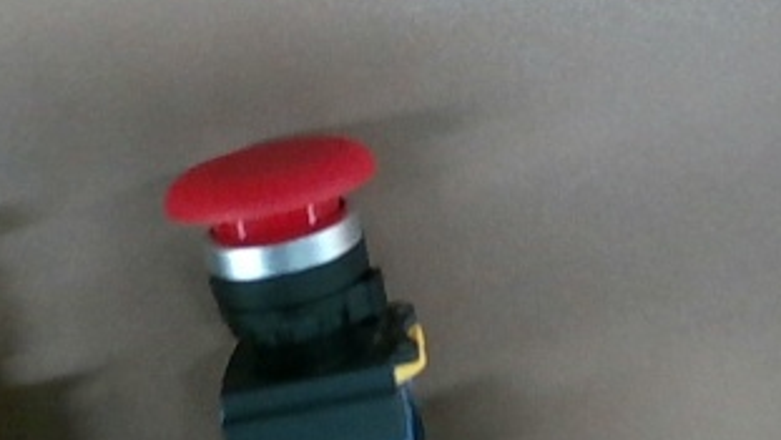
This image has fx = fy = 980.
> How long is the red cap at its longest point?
Around 1.5 inches, longest side.
